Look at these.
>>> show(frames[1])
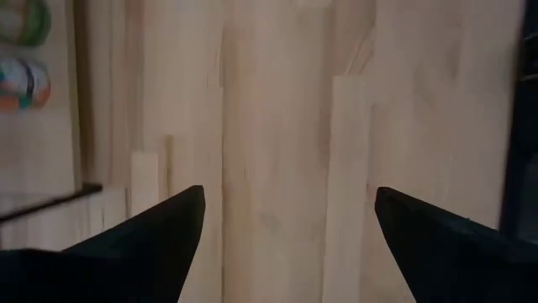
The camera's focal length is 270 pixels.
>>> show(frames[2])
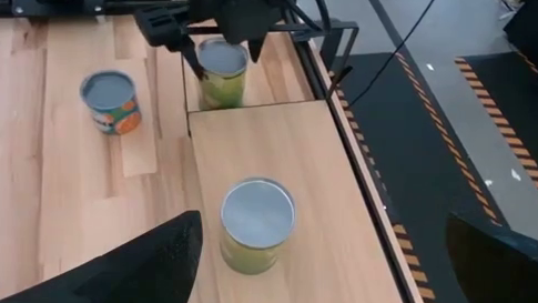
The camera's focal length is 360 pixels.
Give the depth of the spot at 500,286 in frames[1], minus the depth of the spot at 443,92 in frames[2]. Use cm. -182.7
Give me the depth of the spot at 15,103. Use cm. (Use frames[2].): 51.4
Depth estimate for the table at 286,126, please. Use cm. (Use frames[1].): 34.4
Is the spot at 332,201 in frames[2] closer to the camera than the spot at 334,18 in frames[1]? Nope
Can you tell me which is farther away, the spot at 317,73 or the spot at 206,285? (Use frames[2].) spot at 317,73
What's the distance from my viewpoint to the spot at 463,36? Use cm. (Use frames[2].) 218.5
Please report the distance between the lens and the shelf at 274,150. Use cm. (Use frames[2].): 47.7
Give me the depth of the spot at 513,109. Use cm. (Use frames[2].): 190.1
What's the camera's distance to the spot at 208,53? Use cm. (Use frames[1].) 35.0
